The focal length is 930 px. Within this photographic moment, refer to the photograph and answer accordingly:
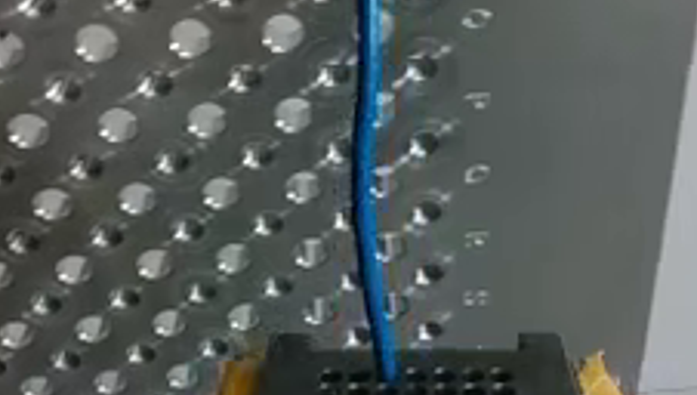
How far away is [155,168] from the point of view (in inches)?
8.82

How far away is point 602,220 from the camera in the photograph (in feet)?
0.773

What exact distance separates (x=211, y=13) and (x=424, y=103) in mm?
51

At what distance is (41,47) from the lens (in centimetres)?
20.7

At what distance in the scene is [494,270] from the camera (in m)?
0.243

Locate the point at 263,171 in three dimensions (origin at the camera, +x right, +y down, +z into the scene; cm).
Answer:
(-2.0, -0.6, 22.5)

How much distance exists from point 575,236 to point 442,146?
0.149 ft

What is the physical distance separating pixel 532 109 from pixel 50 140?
0.366ft

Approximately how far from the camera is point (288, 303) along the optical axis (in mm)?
248

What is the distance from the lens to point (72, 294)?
24.4cm

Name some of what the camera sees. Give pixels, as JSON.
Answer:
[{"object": "blue cable", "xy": [368, 177]}]

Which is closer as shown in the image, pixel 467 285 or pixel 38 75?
pixel 38 75

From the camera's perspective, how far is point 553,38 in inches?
8.19

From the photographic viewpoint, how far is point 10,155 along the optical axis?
22.1 centimetres

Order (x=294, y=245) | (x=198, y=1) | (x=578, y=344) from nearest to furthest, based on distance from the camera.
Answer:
1. (x=198, y=1)
2. (x=294, y=245)
3. (x=578, y=344)

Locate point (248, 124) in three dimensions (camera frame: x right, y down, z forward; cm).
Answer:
(-2.3, -1.7, 21.8)

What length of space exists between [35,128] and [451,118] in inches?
3.75

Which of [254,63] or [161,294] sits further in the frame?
[161,294]
